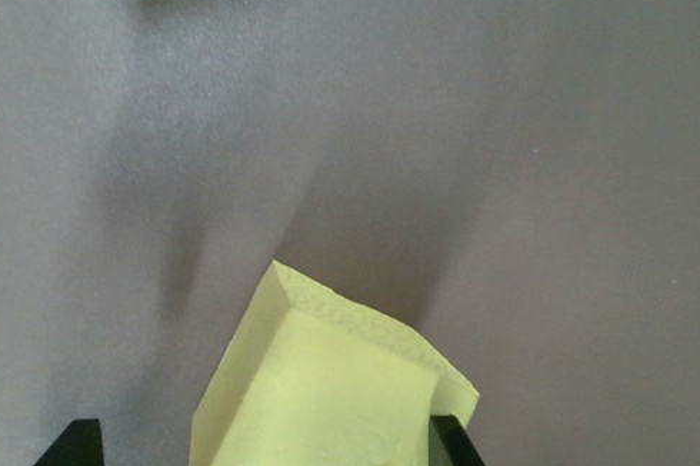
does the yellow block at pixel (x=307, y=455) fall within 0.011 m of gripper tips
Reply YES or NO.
NO

